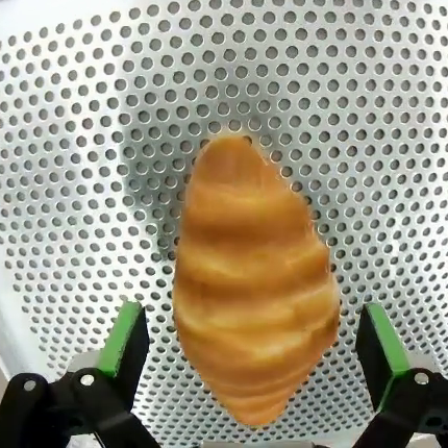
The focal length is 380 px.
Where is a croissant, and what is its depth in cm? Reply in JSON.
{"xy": [256, 292], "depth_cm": 12.7}
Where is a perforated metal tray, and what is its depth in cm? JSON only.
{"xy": [400, 77], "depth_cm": 14.4}
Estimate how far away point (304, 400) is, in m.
0.21
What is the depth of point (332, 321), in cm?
14.4
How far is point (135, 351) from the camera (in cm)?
11.6
